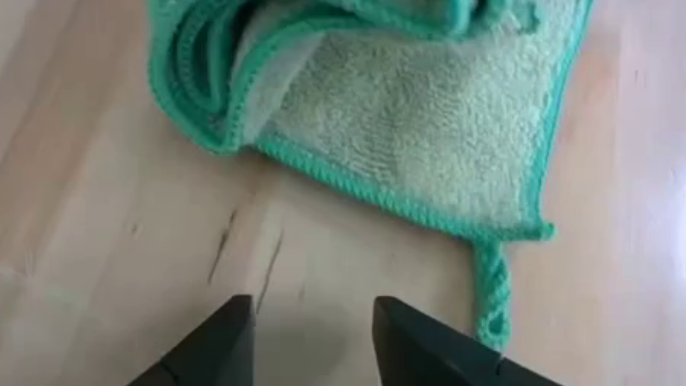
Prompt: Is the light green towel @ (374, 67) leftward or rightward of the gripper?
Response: Right

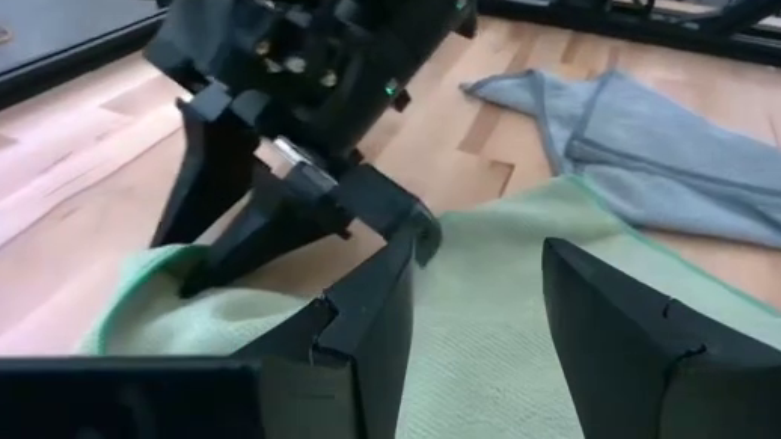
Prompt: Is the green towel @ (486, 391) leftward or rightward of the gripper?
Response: Right

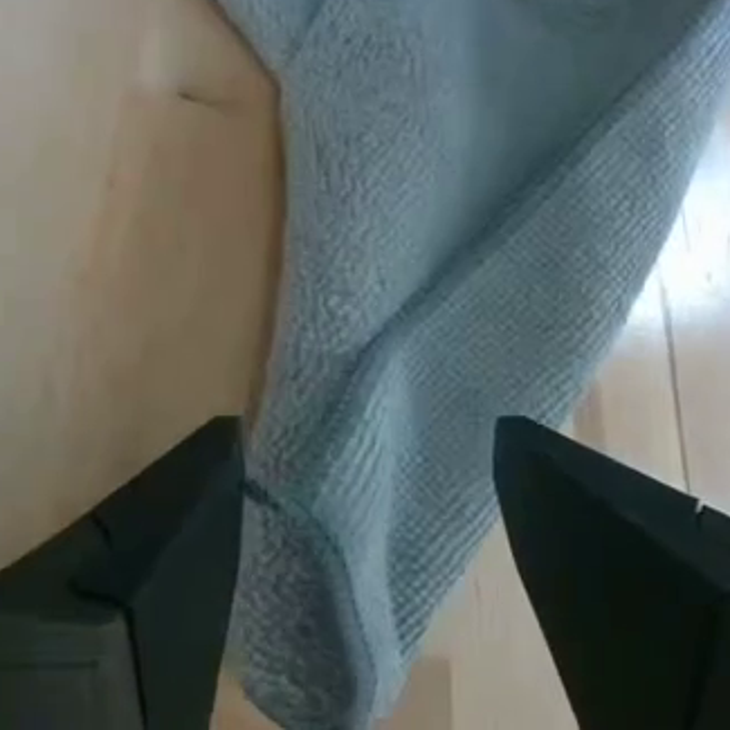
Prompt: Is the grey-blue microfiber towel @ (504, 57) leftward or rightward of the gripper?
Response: Right

